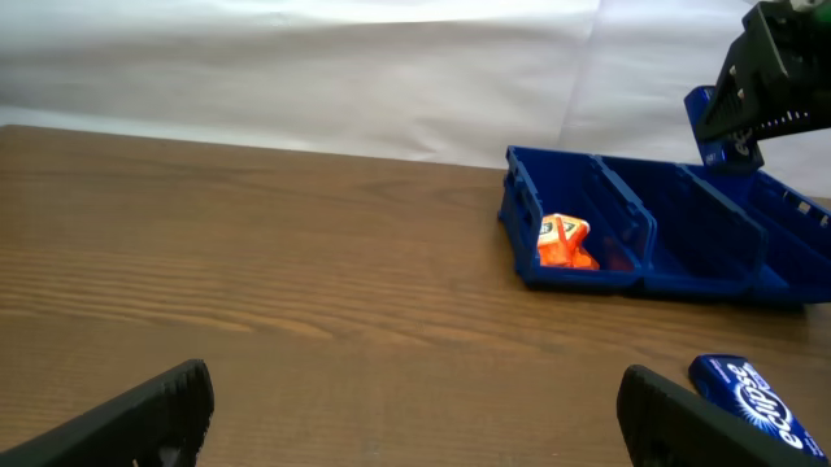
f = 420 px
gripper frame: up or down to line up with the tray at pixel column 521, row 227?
down
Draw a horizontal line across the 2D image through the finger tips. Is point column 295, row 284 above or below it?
above
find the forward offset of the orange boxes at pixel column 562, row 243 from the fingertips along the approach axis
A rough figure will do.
28 centimeters
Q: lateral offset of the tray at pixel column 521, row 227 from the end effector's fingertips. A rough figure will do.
right: 9 centimeters
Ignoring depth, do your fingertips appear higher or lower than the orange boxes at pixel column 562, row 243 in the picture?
lower
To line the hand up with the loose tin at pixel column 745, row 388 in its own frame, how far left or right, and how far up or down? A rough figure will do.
right: 22 centimeters; down: 14 centimeters
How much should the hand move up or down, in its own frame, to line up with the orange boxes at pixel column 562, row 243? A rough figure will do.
down: 11 centimeters
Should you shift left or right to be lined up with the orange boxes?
right
